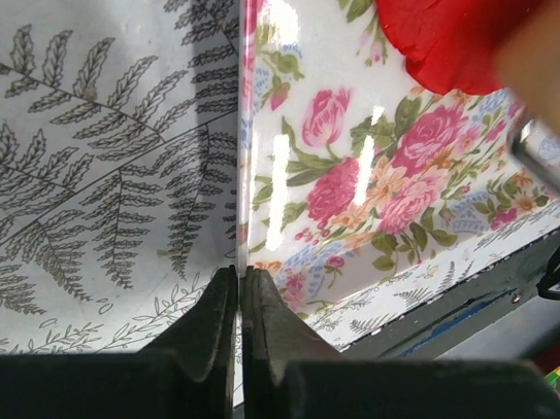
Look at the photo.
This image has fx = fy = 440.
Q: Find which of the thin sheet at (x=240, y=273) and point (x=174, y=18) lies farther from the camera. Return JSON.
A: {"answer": "thin sheet at (x=240, y=273)"}
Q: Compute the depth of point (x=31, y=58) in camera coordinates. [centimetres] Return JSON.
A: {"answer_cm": 8}
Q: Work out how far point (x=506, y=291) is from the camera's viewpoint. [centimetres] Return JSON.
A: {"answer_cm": 37}
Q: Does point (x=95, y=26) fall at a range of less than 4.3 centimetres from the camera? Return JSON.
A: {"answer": false}
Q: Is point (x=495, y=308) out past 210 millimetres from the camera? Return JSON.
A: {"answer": true}
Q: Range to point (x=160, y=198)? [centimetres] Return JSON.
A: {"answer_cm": 12}
